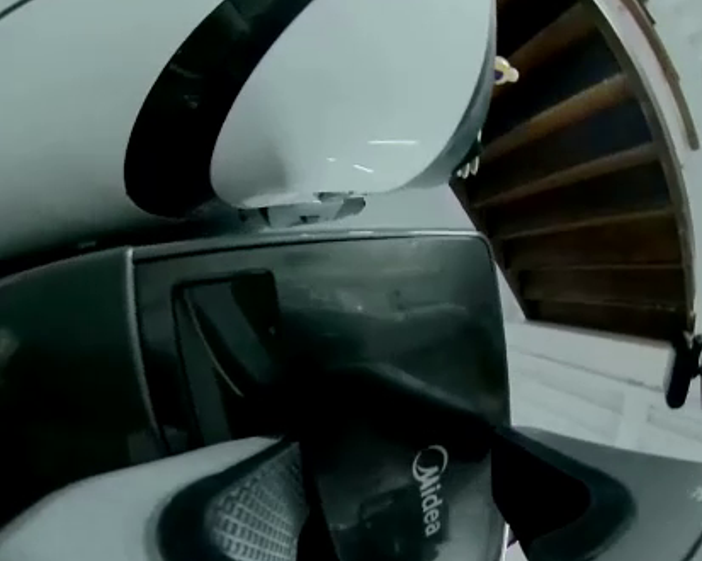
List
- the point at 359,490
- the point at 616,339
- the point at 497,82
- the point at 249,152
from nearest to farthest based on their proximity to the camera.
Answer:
the point at 359,490
the point at 249,152
the point at 497,82
the point at 616,339

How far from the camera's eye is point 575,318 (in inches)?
54.88

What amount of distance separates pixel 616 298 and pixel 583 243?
14.81 inches

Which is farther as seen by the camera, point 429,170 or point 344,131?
point 429,170

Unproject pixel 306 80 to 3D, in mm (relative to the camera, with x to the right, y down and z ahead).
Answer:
(-51, -201, 232)

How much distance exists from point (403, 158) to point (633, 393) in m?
1.764

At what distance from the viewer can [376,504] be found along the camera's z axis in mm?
80

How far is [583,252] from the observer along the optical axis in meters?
1.075

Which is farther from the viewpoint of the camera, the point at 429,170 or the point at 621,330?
the point at 621,330

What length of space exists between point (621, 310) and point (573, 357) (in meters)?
0.442

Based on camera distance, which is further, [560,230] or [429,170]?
[560,230]

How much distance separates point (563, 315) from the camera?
149.5 cm

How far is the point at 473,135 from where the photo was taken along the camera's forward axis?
34.2cm

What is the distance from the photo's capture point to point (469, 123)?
304 millimetres

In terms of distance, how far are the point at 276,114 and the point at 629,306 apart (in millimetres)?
1731

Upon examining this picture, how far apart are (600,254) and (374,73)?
1.469 metres

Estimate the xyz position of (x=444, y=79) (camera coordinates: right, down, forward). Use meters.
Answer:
(0.101, -0.246, 0.257)

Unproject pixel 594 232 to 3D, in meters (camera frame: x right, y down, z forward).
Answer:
(1.266, -0.296, 1.000)

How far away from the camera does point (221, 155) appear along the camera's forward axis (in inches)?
10.55

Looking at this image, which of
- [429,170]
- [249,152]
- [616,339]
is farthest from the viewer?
[616,339]

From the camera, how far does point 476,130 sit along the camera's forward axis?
33.3cm

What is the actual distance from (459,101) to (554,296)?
1721 millimetres

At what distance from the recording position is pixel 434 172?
41.1cm
